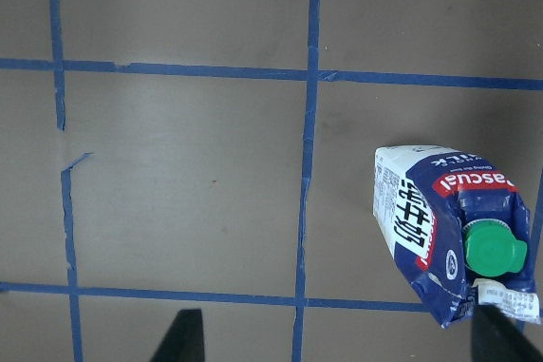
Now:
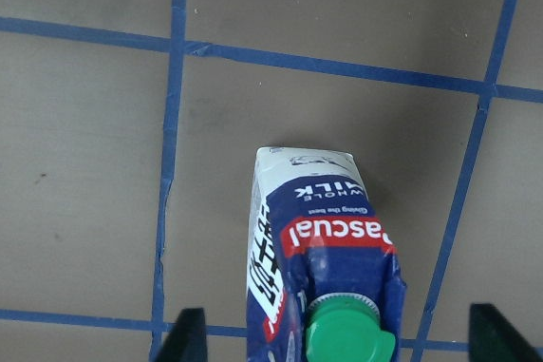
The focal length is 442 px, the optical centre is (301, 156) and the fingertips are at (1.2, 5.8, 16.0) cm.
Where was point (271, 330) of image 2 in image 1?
[425, 263]
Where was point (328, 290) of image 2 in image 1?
[474, 217]
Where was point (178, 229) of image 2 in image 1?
[316, 218]
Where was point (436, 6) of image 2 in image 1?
[511, 25]
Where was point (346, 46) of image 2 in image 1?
[442, 62]
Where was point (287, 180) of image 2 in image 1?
[420, 158]
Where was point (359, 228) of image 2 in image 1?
[489, 177]
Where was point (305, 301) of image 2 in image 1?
[461, 224]
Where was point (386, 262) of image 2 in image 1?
[512, 198]
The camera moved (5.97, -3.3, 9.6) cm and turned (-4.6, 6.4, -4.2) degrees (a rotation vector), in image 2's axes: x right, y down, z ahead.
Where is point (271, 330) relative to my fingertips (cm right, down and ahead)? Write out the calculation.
Match in image 1: (425, 263)
Lens distortion: small
Corrected for the turn = (425, 263) rotated by (4.6, -6.4, 4.2) degrees = (365, 231)
Parallax in y = 231 - 330 = -99 px
Pixels from centre = 231 - 156 = 75 px
Depth = (focal length * move down - pixels from centre * move ahead) / parallax = (442 * (-3.3) - 75 * 9.6) / (-99) = (-1458.6 - 720) / (-99) = -2178.6 / (-99) = 22.0 cm
Right of the camera = (x - centre x) * depth / focal length = (271 - 301) * 22.0 / 442 = -1.5 cm
Down from the camera = (y - centre y) * depth / focal length = (330 - 156) * 22.0 / 442 = 8.7 cm
Offset = (right, down, depth) - fingertips = (-1.5, 8.7, 22.0) - (1.2, 5.8, 16.0) = (-2.7, 2.9, 6.0) cm
Would closing now pinch that exact spot? no
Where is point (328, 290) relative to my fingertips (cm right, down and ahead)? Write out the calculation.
Match in image 1: (474, 217)
Lens distortion: small
Corrected for the turn = (474, 217) rotated by (4.6, -6.4, 4.2) degrees = (415, 190)
Parallax in y = 190 - 290 = -100 px
Pixels from centre = 190 - 156 = 34 px
Depth = (focal length * move down - pixels from centre * move ahead) / parallax = (442 * (-3.3) - 34 * 9.6) / (-100) = (-1458.6 - 326.4) / (-100) = -1785 / (-100) = 17.9 cm
Right of the camera = (x - centre x) * depth / focal length = (328 - 301) * 17.9 / 442 = 1.1 cm
Down from the camera = (y - centre y) * depth / focal length = (290 - 156) * 17.9 / 442 = 5.4 cm
Offset = (right, down, depth) - fingertips = (1.1, 5.4, 17.9) - (1.2, 5.8, 16.0) = (-0.1, -0.4, 1.9) cm
Would closing now pinch that exact spot? no
